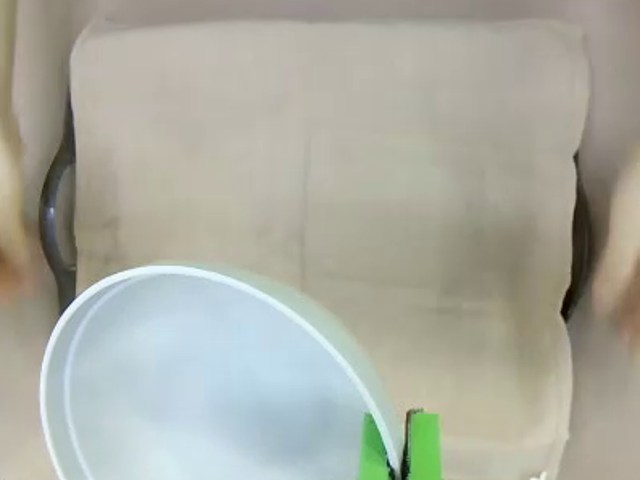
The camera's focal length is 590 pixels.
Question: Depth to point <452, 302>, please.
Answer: 41.6 cm

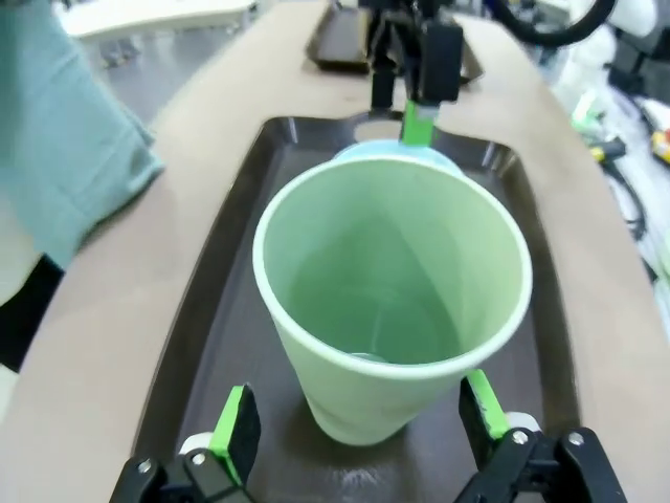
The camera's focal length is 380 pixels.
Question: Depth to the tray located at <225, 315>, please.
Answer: 27.4 cm

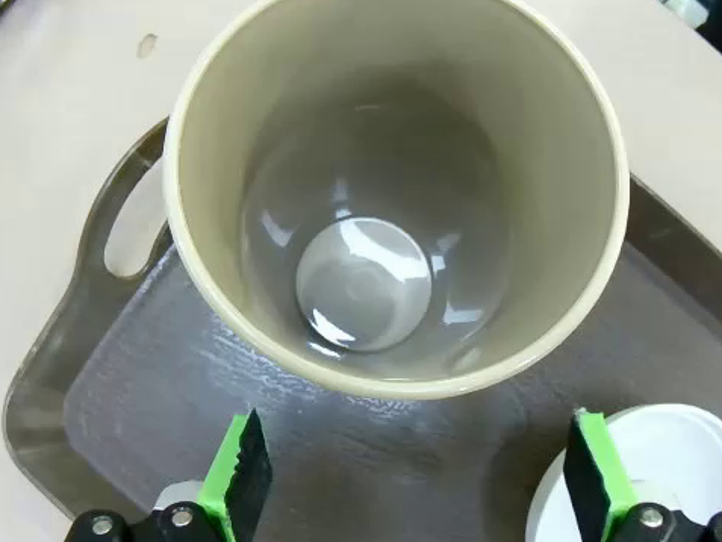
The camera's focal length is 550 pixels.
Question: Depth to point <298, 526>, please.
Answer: 23.4 cm

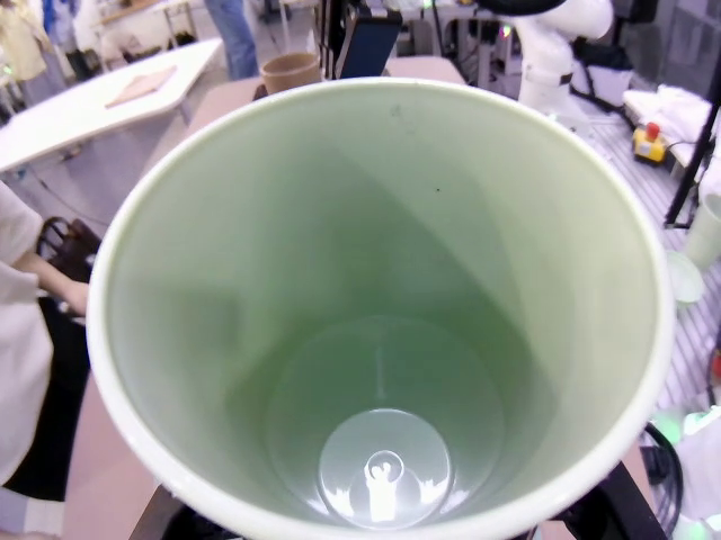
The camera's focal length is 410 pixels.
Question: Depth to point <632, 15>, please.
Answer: 202.1 cm

